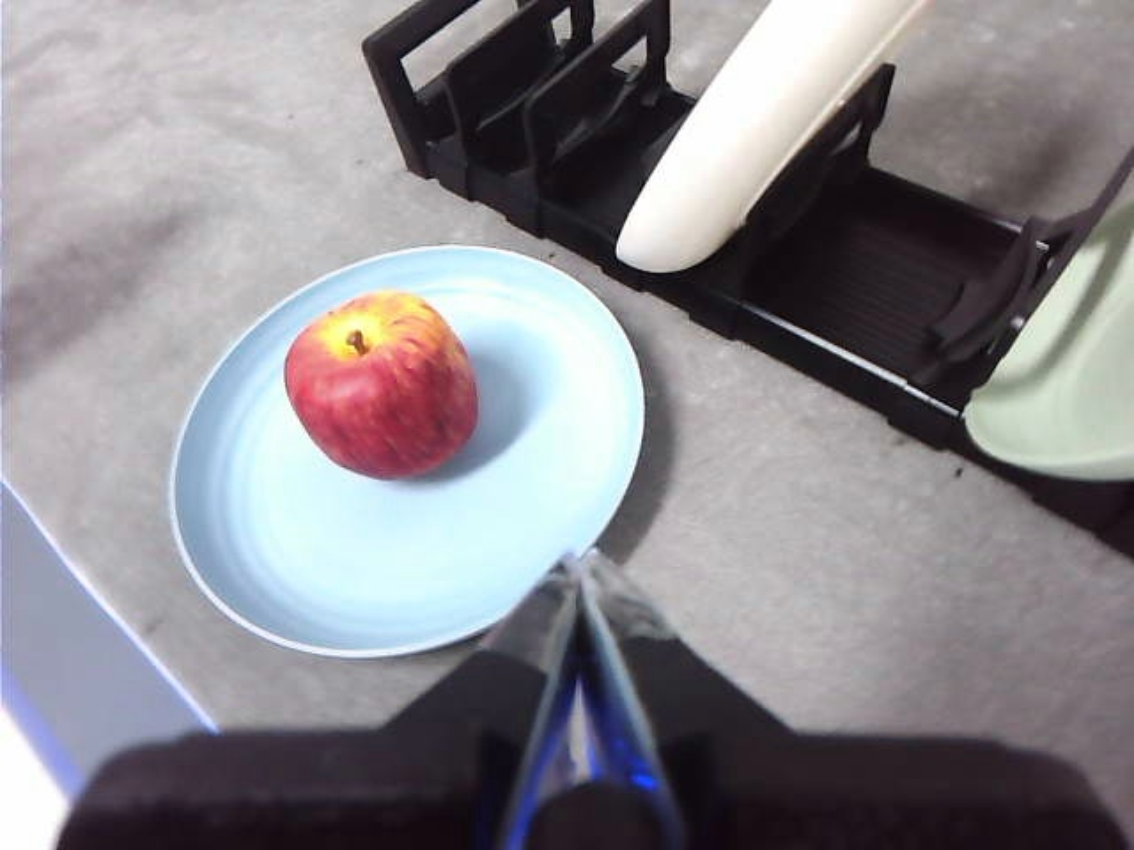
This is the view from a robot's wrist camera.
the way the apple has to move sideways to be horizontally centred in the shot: right.
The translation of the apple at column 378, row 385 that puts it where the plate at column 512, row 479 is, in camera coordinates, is 1.7 inches right, 1.5 inches down and 1.8 inches forward.
